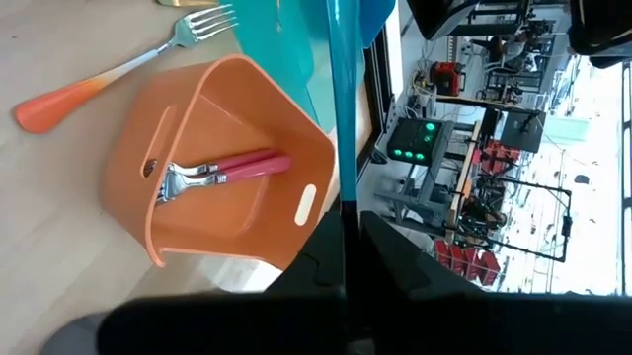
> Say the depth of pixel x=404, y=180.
Roughly 4.02 metres from the viewpoint.
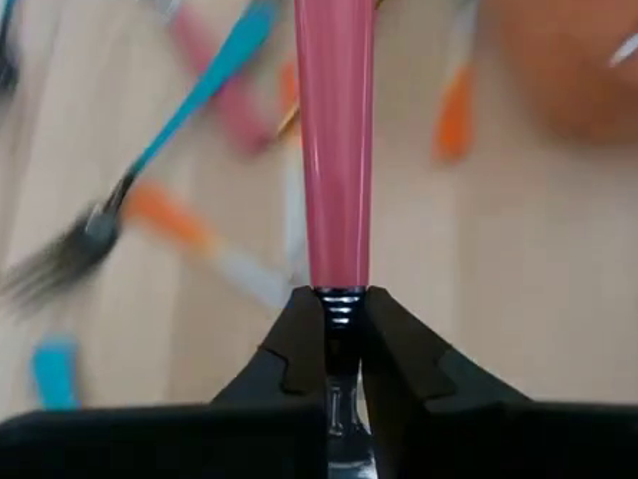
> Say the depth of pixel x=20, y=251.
Roughly 0.24 metres from the viewpoint.
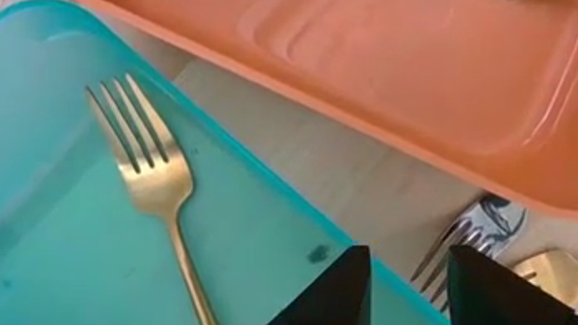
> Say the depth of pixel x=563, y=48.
Roughly 0.20 metres from the viewpoint.
